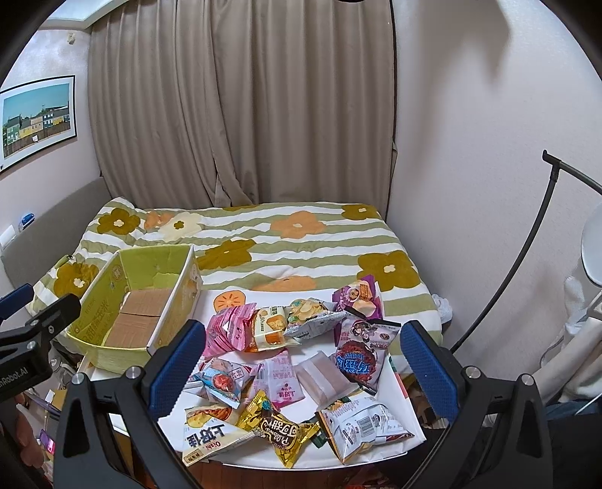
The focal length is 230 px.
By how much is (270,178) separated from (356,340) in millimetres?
1288

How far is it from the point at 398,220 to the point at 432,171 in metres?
0.454

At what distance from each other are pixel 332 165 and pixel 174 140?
3.542 ft

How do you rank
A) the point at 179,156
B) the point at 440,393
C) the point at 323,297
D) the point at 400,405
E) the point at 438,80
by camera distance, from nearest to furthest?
the point at 440,393 < the point at 400,405 < the point at 323,297 < the point at 438,80 < the point at 179,156

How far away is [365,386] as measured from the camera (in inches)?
13.47

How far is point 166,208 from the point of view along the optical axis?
1.454m

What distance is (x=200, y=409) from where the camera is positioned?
0.874ft

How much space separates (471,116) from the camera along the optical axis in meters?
0.559

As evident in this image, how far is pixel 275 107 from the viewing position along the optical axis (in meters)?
1.153

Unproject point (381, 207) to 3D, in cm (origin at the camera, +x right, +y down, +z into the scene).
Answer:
(54.3, -33.3, 148.7)

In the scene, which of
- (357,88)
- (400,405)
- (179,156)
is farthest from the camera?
(179,156)

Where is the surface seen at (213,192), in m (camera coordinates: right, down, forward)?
(-0.590, -0.428, 1.430)

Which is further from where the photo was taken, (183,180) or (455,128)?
(183,180)

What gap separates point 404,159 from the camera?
115.8 centimetres

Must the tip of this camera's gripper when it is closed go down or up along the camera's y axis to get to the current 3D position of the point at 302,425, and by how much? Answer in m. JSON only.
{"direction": "down", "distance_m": 0.208}

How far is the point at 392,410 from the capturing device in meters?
0.281

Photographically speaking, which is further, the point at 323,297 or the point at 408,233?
the point at 408,233

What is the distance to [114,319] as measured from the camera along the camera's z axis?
0.434 m

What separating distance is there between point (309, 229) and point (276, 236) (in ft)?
0.560

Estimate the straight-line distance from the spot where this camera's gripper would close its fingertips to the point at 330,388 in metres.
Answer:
0.266

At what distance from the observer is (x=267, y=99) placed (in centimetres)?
114.0

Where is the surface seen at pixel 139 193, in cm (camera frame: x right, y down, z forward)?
(-121.8, -47.1, 137.4)

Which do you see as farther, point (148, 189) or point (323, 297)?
point (148, 189)

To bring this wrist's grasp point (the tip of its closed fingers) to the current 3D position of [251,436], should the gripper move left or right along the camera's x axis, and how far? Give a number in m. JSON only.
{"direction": "left", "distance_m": 0.067}

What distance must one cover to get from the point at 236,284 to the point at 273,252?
0.254m

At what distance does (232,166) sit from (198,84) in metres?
0.607

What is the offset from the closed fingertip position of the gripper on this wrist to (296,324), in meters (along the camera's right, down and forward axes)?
(-0.011, 0.082, 0.268)
